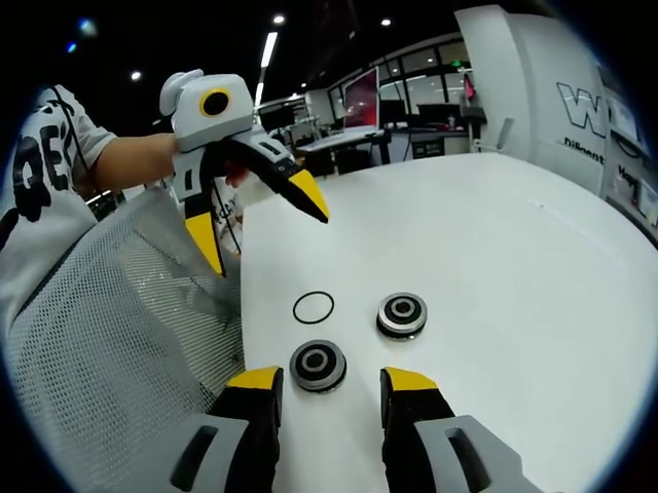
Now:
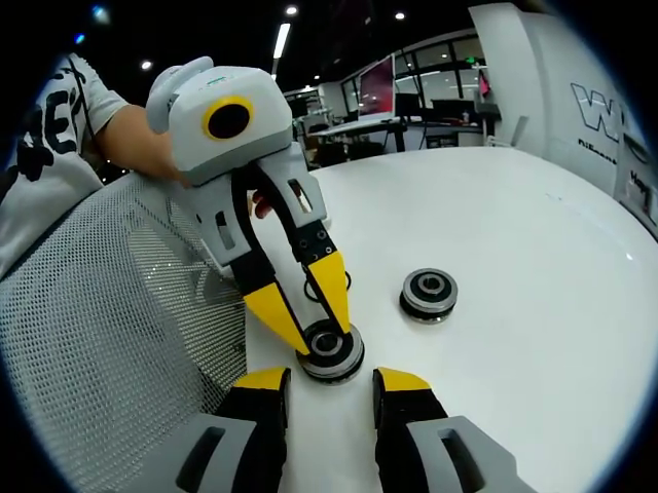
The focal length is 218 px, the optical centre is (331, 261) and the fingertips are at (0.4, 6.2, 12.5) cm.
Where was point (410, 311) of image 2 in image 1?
[385, 332]
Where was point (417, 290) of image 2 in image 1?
[390, 313]
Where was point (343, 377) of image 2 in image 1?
[330, 387]
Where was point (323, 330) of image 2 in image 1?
[311, 349]
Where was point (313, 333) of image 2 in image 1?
[303, 352]
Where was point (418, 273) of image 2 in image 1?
[392, 298]
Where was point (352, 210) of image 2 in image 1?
[336, 227]
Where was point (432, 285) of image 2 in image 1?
[403, 308]
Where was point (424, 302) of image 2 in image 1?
[396, 324]
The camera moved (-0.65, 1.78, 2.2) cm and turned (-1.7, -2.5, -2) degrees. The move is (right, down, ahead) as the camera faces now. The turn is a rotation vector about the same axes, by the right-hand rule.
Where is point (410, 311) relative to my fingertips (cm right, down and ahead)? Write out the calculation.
Same point in image 1: (385, 332)
Lens distortion: too large to triangulate
Depth by eye ≈ 14.5 cm
Right of the camera ≈ 5.7 cm
Down from the camera ≈ 3.6 cm
Offset = (right, down, depth) - fingertips = (5.7, 3.6, 14.5) - (0.4, 6.2, 12.5) = (5.3, -2.6, 2.0) cm
Between the fingers? no
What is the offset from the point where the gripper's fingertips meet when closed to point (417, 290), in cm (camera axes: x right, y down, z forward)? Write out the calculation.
Same point in image 1: (390, 313)
Lens distortion: too large to triangulate
Depth by eye ≈ 14.5 cm
Right of the camera ≈ 6.1 cm
Down from the camera ≈ 2.0 cm
Offset = (right, down, depth) - fingertips = (6.1, 2.0, 14.5) - (0.4, 6.2, 12.5) = (5.7, -4.2, 2.0) cm
Between the fingers? no
